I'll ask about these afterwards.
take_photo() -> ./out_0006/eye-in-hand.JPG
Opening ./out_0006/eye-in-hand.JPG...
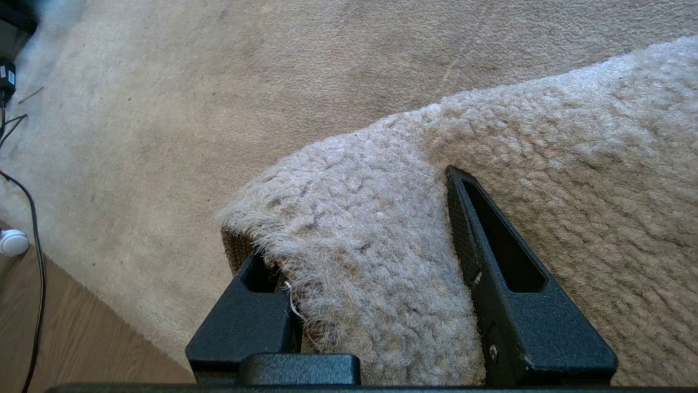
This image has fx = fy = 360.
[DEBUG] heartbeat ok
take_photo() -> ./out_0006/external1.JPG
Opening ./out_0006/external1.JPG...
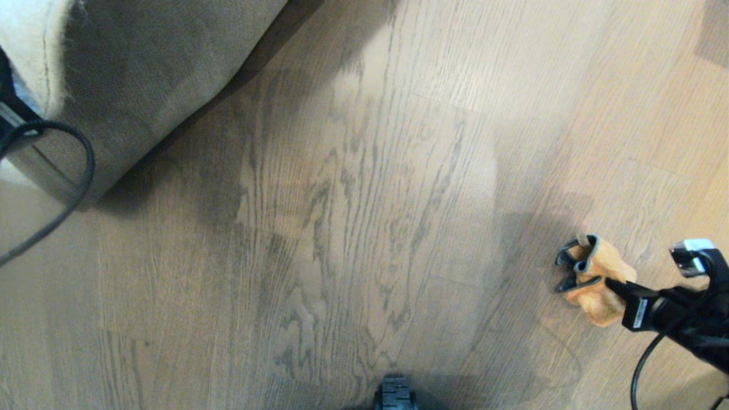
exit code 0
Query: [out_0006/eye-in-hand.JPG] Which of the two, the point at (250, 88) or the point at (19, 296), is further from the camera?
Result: the point at (19, 296)
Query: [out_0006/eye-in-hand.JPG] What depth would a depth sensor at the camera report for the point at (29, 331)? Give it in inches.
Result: 28.4in
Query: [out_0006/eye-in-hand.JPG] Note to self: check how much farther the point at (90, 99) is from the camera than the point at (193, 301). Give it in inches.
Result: 14.8in
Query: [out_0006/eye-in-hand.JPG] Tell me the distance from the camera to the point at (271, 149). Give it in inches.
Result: 20.4in
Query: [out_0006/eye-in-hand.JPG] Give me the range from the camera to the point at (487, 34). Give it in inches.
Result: 15.6in
